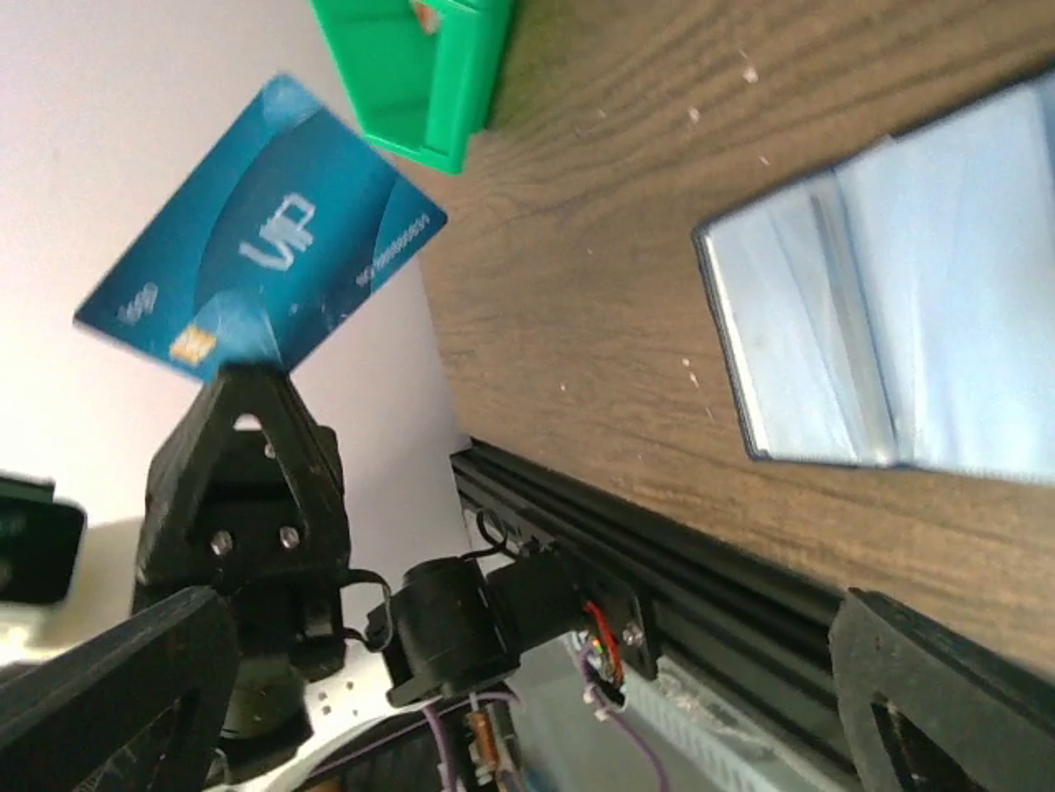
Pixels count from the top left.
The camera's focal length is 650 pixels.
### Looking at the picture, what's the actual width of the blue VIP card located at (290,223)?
4.9 cm.

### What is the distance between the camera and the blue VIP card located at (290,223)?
15.4 cm.

